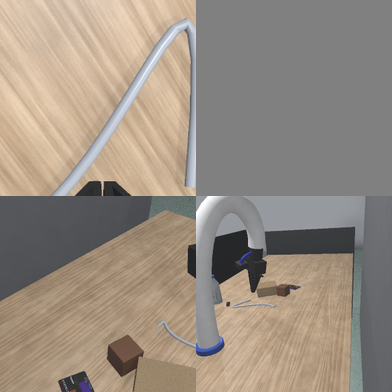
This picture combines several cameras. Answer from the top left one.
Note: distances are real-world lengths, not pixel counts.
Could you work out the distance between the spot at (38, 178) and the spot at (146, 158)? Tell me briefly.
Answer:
Roughly 66 mm in a straight line.
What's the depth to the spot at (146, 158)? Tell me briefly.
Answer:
About 209 mm from the camera.
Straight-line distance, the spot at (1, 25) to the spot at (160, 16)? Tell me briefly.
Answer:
I get 91 mm.
